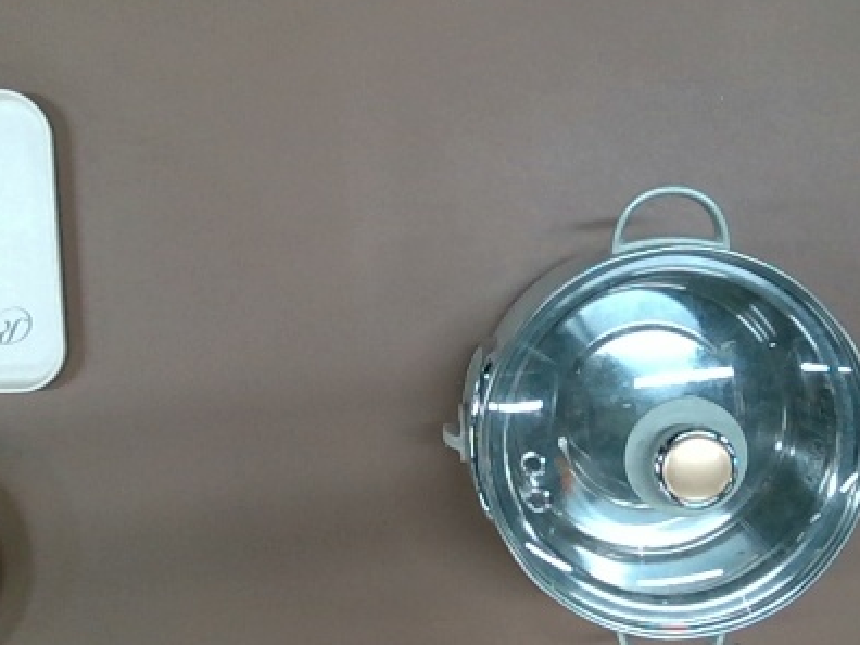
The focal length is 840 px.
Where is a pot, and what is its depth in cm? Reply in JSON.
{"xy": [663, 435], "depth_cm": 47.0}
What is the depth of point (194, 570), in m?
0.649
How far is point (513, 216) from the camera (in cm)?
62.5
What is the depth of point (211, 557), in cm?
64.8
